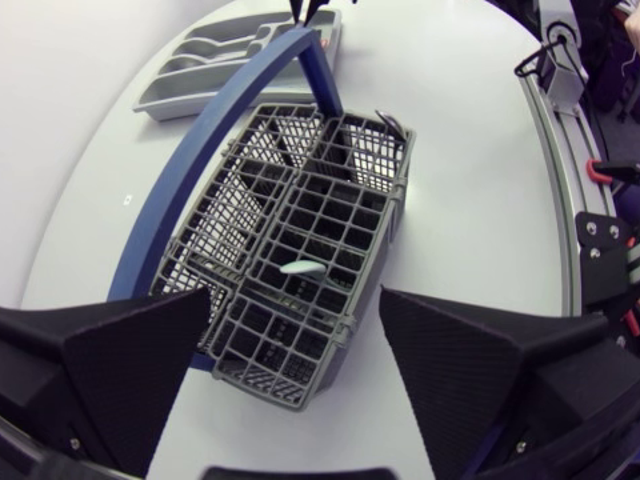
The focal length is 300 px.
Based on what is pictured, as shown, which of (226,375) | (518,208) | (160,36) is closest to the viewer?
(226,375)

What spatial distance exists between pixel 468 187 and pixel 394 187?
17.3cm

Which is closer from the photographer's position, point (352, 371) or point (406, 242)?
point (352, 371)

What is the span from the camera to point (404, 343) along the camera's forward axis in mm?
88

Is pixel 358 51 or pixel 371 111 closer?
pixel 371 111

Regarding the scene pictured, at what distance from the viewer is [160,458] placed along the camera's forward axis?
0.255 meters

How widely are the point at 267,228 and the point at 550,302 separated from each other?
0.298 metres

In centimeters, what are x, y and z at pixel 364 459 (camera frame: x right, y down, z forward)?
(4.7, 21.2, 23.3)

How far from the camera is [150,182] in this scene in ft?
1.386

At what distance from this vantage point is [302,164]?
229mm

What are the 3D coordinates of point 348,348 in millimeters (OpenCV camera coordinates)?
(29, 105, 279)

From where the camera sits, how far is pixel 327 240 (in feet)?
0.648

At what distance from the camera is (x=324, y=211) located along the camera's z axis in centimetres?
21.0

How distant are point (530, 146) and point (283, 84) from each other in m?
0.389

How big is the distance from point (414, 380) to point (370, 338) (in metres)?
0.208

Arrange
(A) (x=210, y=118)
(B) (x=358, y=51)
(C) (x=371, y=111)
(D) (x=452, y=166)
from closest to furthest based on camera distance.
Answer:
(A) (x=210, y=118), (D) (x=452, y=166), (C) (x=371, y=111), (B) (x=358, y=51)

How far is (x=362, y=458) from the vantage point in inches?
9.23

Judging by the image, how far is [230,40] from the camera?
548 millimetres

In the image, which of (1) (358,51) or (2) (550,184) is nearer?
(2) (550,184)

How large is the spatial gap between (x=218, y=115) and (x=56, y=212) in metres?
0.612

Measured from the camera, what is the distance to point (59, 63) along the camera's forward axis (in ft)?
1.285

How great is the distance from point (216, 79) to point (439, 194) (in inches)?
16.35

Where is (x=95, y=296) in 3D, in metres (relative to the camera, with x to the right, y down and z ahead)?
(-0.334, 0.093, 0.359)
